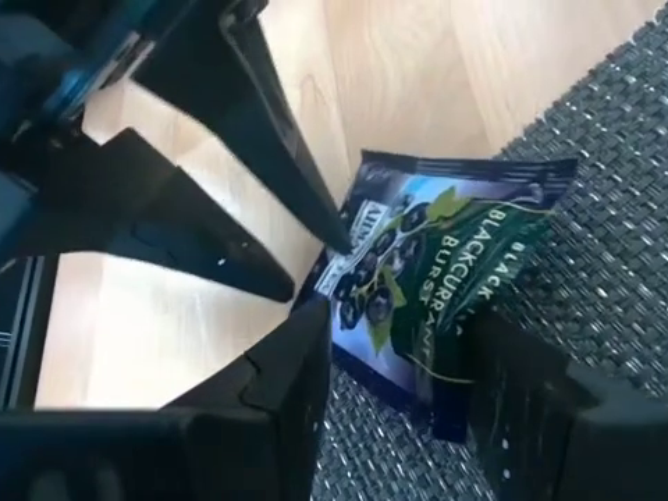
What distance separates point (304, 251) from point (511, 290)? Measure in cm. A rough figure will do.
7 centimeters

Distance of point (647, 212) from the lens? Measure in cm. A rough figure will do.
10 centimeters

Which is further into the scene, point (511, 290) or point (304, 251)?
point (304, 251)

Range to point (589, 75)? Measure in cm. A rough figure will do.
12 centimeters

